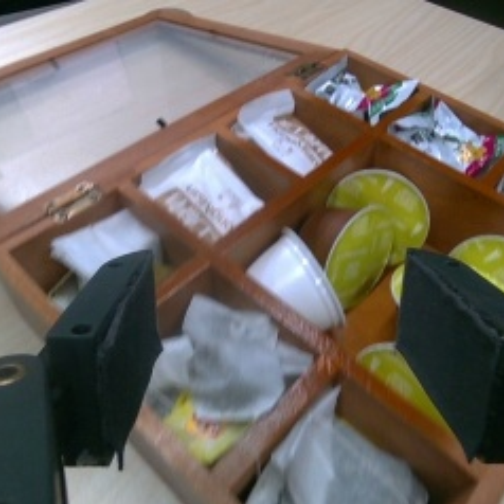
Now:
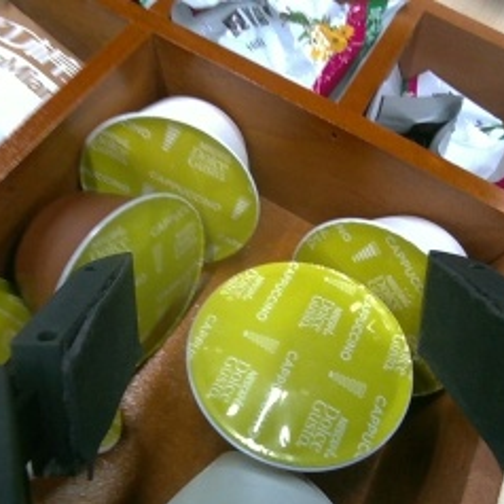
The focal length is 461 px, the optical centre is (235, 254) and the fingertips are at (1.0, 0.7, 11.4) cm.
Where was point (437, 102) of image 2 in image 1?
out of view
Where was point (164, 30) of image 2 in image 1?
[383, 136]
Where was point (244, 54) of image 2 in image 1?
[424, 152]
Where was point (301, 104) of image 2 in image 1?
[458, 179]
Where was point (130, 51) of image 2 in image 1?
[365, 143]
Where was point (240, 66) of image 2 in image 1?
[423, 157]
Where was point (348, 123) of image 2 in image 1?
[484, 190]
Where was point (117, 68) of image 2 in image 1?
[356, 152]
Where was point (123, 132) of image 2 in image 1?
[361, 179]
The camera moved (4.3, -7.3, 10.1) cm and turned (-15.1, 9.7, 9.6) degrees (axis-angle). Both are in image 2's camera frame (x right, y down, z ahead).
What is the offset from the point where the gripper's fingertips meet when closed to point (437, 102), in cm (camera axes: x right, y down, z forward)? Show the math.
Same point in image 1: out of view, so can't triangulate
Depth by eye ~ 12.9 cm
Right of the camera = (x - centre x) * depth / focal length = (437 - 235) * 12.9 / 461 = 5.7 cm
Down from the camera = (y - centre y) * depth / focal length = (102 - 254) * 12.9 / 461 = -4.3 cm
Offset = (right, down, depth) - fingertips = (5.7, -4.3, 12.9) - (1.0, 0.7, 11.4) = (4.7, -5.0, 1.5) cm
Between the fingers? no
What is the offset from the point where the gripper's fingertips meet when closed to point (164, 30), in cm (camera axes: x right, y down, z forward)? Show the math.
Same point in image 1: (383, 136)
Lens distortion: small
With the camera's turn undone = (383, 136) rotated by (15.1, -9.7, -9.6) degrees = (279, -18)
Shift in x = 279 - 164 = 115 px
Pixels from centre = 279 - 235 = 44 px
Depth = (focal length * move right - pixels from centre * move ahead) / shift = (461 * 4.3 - 44 * 10.1) / 115 = (1982.3 - 444.4) / 115 = 1537.9 / 115 = 13.4 cm
Right of the camera = (x - centre x) * depth / focal length = (164 - 235) * 13.4 / 461 = -2.1 cm
Down from the camera = (y - centre y) * depth / focal length = (30 - 254) * 13.4 / 461 = -6.5 cm
Offset = (right, down, depth) - fingertips = (-2.1, -6.5, 13.4) - (1.0, 0.7, 11.4) = (-3.1, -7.2, 2.0) cm
Between the fingers? no
